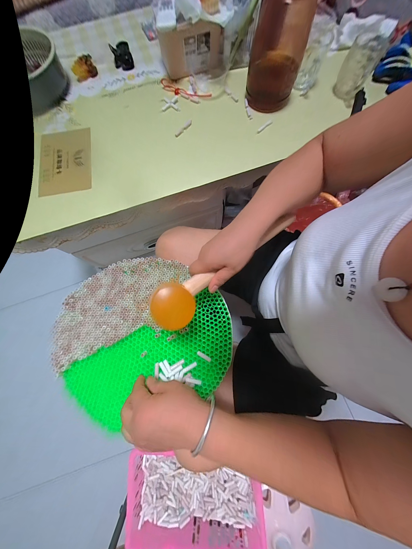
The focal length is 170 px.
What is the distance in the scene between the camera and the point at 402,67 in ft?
1.64

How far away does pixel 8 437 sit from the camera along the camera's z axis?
2.895 feet

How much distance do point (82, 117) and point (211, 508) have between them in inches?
45.26

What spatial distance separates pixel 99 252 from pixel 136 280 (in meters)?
0.40

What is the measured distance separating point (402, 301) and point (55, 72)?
95.0 centimetres

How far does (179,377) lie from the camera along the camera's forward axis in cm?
31.4

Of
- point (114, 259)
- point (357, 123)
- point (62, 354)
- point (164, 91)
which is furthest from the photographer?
point (114, 259)

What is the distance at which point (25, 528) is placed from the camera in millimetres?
853

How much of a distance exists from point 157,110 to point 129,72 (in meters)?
0.18

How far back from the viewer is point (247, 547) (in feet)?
1.30

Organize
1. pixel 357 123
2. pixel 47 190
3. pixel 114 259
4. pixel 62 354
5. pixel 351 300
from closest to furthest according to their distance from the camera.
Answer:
pixel 351 300 < pixel 357 123 < pixel 62 354 < pixel 47 190 < pixel 114 259

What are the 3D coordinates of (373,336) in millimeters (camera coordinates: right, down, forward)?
(179, 66, 186)

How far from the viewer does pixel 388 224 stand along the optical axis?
182 millimetres

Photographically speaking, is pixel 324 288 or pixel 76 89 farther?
pixel 76 89

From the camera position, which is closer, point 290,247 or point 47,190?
point 290,247

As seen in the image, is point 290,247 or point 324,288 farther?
point 290,247

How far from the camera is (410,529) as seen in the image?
0.532 ft

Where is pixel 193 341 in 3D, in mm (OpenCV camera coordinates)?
(-24, 129, 335)

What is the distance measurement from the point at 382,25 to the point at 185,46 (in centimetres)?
59.8

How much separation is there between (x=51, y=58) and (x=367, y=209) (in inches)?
34.22

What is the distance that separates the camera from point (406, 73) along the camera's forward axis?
504 mm

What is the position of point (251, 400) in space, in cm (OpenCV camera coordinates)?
(10.3, 28.6, 39.5)

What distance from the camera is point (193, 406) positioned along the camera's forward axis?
0.23m
